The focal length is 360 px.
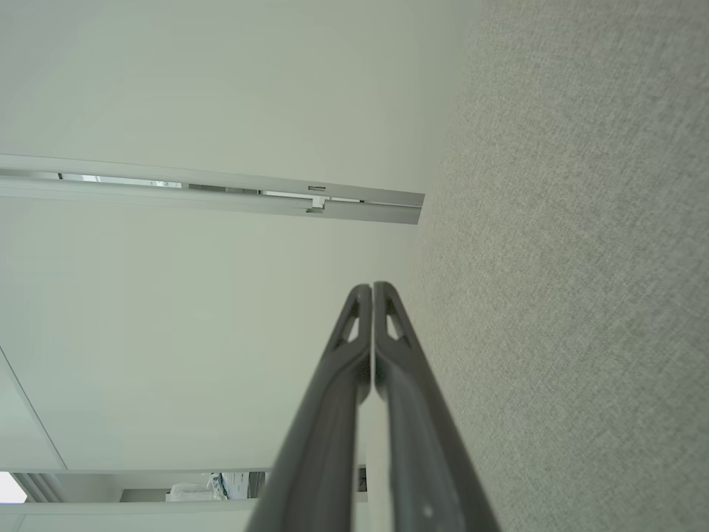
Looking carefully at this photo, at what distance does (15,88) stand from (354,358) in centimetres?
86.1

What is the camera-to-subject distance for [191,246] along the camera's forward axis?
2.626 feet

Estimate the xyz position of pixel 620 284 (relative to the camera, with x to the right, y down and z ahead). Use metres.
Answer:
(0.110, 0.007, 0.147)

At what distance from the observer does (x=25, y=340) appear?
90.3cm

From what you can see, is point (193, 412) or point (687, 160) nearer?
point (687, 160)

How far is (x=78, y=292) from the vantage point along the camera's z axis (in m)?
0.84

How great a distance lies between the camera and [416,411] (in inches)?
2.61

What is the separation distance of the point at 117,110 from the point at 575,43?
2.396 ft

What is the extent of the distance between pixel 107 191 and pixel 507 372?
2.599 ft

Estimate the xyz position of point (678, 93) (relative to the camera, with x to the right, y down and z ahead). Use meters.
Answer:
(0.119, -0.063, 0.127)

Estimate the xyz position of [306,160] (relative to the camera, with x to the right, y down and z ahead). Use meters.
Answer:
(-0.095, -0.210, 0.721)

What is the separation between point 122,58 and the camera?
0.60 metres

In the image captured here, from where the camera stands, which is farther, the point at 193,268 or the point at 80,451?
the point at 80,451

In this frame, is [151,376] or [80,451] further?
[80,451]

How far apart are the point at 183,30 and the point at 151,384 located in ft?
2.90

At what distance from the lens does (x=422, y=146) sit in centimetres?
72.3

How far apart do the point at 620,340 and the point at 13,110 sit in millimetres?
921

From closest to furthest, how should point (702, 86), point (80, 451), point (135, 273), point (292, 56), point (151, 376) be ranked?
point (702, 86), point (292, 56), point (135, 273), point (151, 376), point (80, 451)

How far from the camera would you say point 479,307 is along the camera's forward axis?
254 mm

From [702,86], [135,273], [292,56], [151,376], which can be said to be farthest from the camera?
[151,376]

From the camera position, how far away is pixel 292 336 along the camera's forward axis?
0.96m

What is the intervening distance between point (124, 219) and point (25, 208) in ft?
0.64

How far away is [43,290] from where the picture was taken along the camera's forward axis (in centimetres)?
83.0
